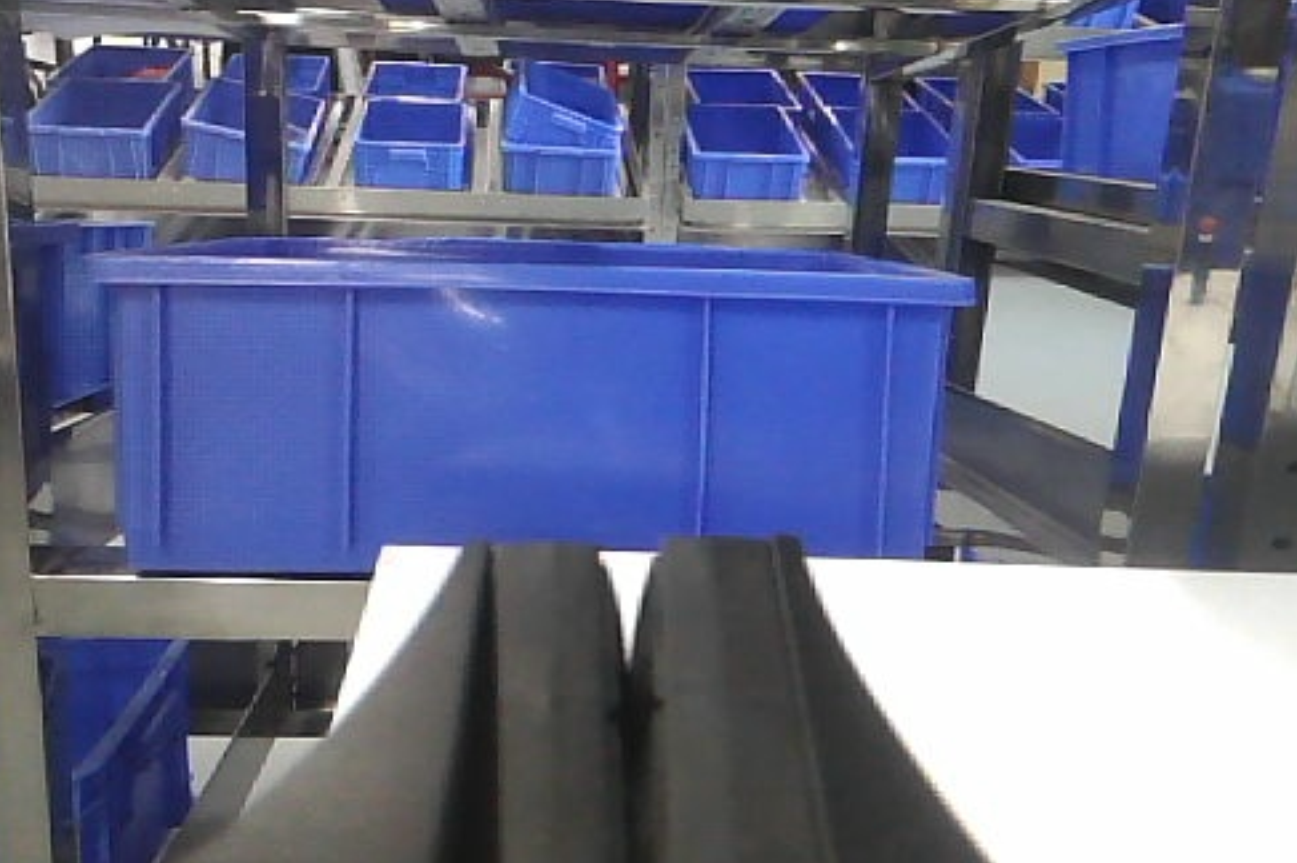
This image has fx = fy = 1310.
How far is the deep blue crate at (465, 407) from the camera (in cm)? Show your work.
True size ≈ 44.1 cm
Opposite edges: (118, 407), (944, 407)
Size in the image = 944 − 118 = 826 px
Distance from the camera = focal length × true size / size in the image = 1310 × 44.1 / 826 = 69.9 cm
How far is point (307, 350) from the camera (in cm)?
68.8
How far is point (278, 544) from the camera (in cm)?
70.4
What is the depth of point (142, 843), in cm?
104.3
